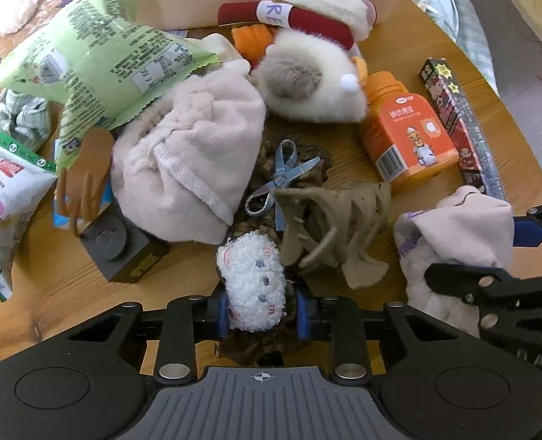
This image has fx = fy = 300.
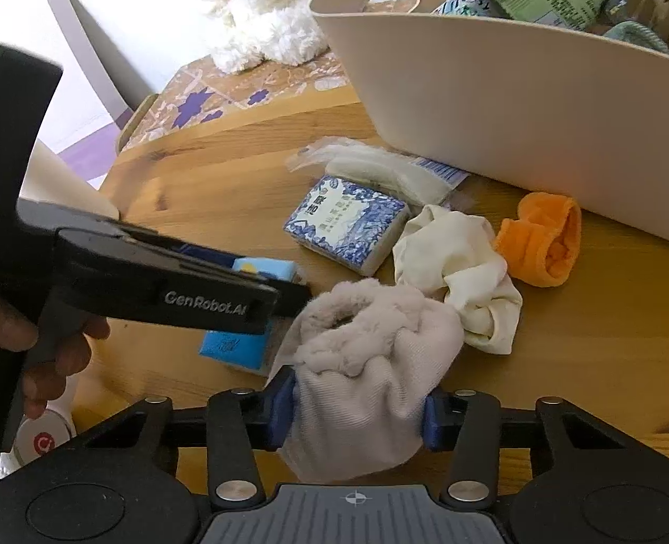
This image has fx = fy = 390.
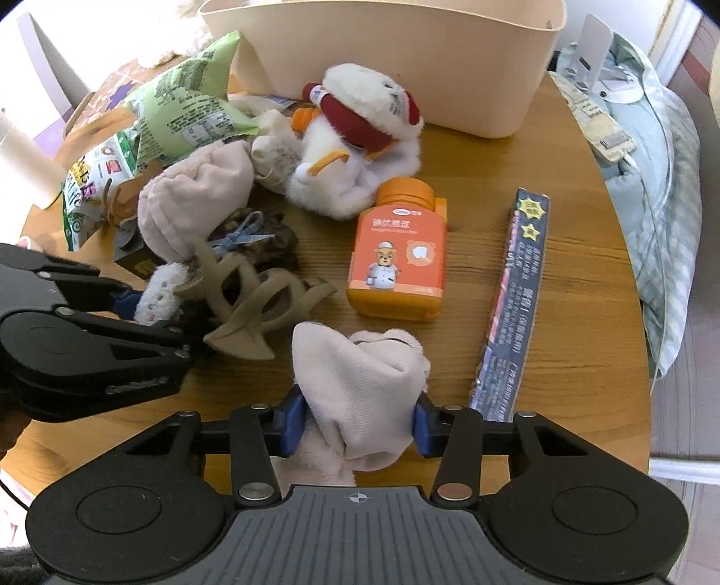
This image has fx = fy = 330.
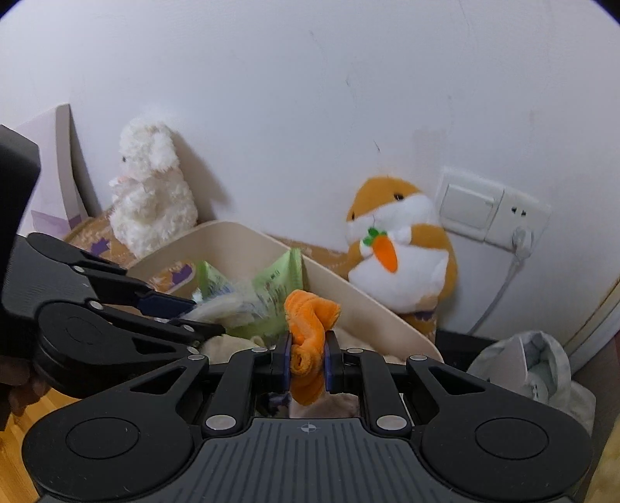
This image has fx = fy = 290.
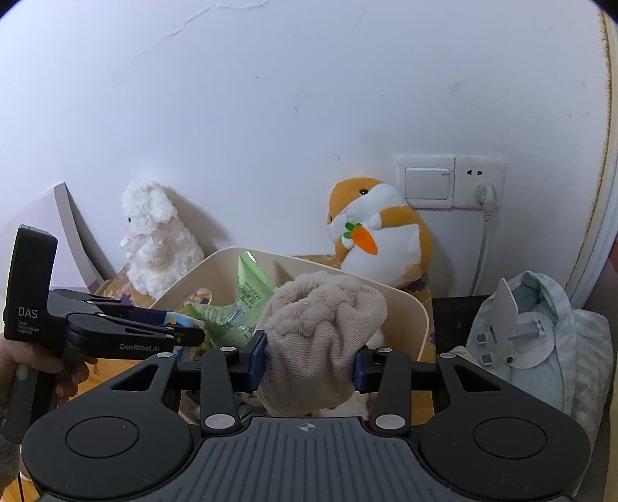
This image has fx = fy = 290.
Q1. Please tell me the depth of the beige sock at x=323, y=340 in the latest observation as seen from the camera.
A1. 11.1cm, roughly.

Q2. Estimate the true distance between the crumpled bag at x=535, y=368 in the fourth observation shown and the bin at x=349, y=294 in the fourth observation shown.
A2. I'd say 31.5cm.

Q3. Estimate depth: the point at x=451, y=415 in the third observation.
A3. Roughly 9.3cm from the viewpoint.

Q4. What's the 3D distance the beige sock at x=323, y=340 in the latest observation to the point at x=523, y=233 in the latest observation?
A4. Straight line: 54.7cm.

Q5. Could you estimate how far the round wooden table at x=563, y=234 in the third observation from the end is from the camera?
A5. 19.6cm or so.

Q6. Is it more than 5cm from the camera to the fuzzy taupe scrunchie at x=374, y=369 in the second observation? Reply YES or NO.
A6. YES

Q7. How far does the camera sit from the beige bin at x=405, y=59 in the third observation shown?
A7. Looks like 16.1cm.

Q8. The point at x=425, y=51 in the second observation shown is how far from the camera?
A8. I'd estimate 14.7cm.

